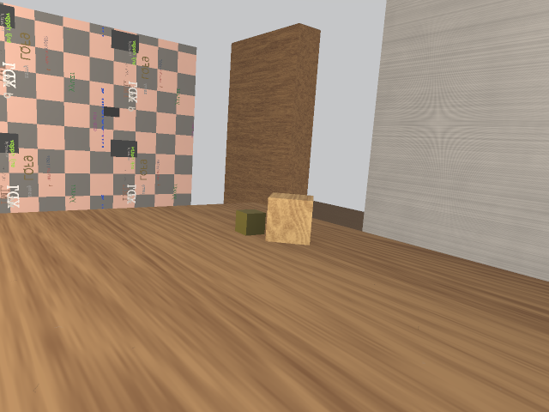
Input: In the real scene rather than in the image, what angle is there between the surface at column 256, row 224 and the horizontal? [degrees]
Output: 90
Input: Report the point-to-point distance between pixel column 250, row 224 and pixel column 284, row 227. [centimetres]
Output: 4.8
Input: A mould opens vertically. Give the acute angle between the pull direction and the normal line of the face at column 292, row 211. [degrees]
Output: 90
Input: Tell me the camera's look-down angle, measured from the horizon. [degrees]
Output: 9
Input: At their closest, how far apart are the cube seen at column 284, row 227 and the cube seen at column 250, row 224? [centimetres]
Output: 0.6
